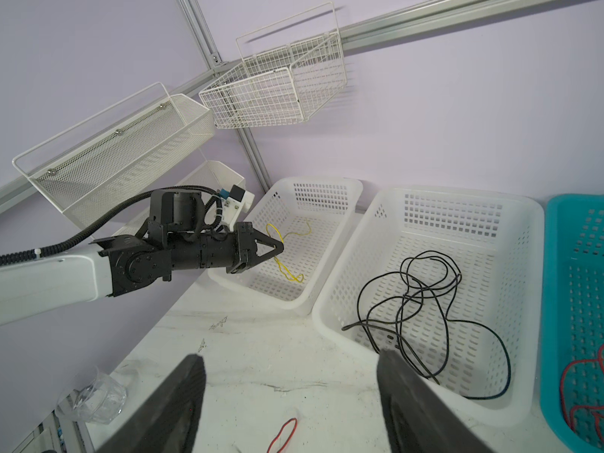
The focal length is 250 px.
**What depth would a depth sensor at the camera report for point (207, 291)?**
Roughly 67 cm.

**Is point (478, 319) nearer to the point the photo was taken from than point (536, 280)?**
No

**what is distance between point (478, 319) and point (575, 117)**
Somewhere around 30 cm.

**From where the camera sits, does point (575, 117) lie nearer than point (200, 309)?**
Yes

**Which is farther from the spot the photo was taken from, point (109, 270) or point (178, 373)?**
My answer is point (109, 270).

**Give the 3D distance separating point (109, 270) and point (207, 291).**
Around 40 cm, point to point.

